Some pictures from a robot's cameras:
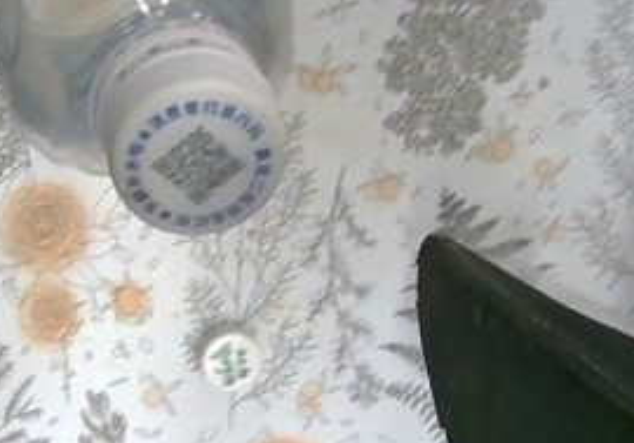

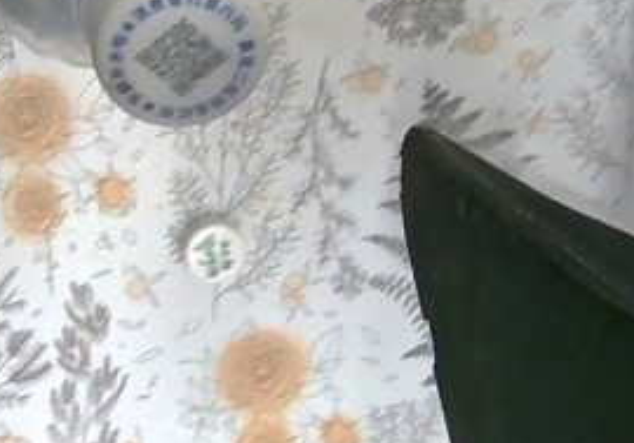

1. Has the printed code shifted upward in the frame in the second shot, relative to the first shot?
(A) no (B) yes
B
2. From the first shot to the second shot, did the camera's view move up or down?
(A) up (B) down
B
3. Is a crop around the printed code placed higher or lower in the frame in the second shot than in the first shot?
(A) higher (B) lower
A
